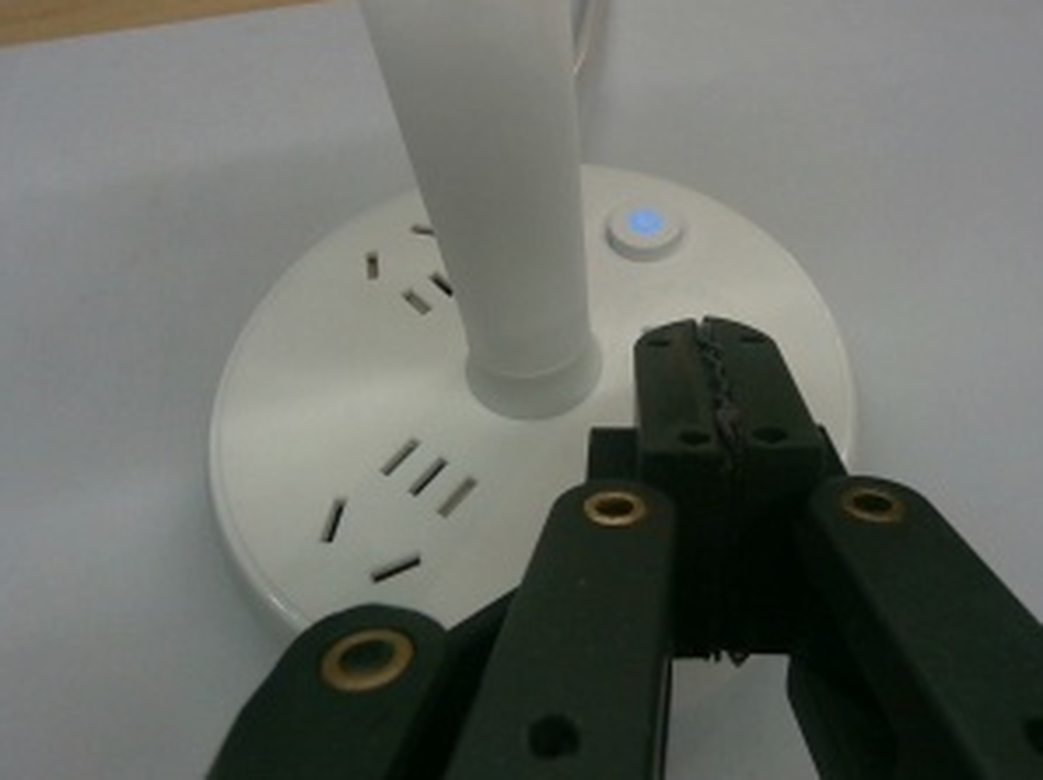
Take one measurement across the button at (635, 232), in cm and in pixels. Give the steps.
Real size: about 1.4 cm
Endpoints: (610, 232), (680, 232)
Size in pixels = 680 - 610 = 70 px
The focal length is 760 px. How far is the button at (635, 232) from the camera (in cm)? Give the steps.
Depth = focal length * real size / size in pixels = 760 * 1.4 / 70 = 15.2 cm
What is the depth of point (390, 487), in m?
0.125
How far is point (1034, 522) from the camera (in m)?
0.152
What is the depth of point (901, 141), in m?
0.221
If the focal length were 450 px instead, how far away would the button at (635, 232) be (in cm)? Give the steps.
Depth = focal length * real size / size in pixels = 450 * 1.4 / 70 = 9.0 cm
